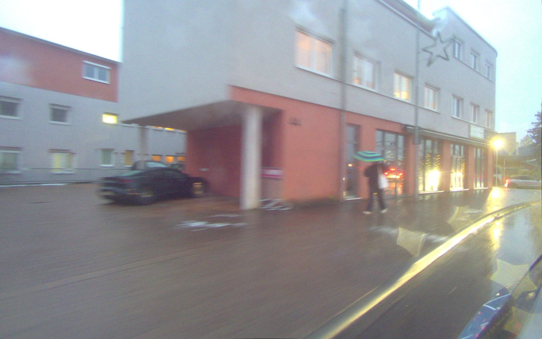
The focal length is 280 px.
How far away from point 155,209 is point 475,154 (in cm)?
2036

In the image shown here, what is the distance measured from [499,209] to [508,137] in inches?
2545

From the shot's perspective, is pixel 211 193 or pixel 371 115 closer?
pixel 371 115

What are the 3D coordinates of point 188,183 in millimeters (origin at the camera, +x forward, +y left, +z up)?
(11043, 3112, -642)

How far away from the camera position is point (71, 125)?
21851mm

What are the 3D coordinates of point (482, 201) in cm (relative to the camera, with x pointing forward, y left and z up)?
(1167, -893, -141)

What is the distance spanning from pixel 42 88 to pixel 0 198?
13.2m

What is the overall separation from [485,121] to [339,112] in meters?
15.9

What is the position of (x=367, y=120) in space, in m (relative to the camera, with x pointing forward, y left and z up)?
(11.50, -4.13, 1.81)

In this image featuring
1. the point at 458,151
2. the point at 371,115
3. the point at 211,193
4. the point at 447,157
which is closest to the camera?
the point at 371,115

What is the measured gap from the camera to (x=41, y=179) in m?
20.5

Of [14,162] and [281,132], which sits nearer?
[281,132]

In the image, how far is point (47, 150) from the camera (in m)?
20.7

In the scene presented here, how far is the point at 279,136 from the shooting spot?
9.00 meters

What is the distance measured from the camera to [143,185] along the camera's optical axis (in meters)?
9.33

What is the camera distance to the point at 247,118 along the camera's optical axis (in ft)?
27.2

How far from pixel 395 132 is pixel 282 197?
24.5 feet

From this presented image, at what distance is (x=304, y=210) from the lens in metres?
8.03

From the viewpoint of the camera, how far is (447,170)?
1621 cm

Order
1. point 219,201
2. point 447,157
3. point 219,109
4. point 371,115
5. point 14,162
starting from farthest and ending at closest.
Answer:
point 14,162
point 447,157
point 371,115
point 219,201
point 219,109

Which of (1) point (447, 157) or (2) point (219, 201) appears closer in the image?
(2) point (219, 201)

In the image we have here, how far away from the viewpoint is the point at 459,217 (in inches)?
311

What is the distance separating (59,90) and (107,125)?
13.3 feet
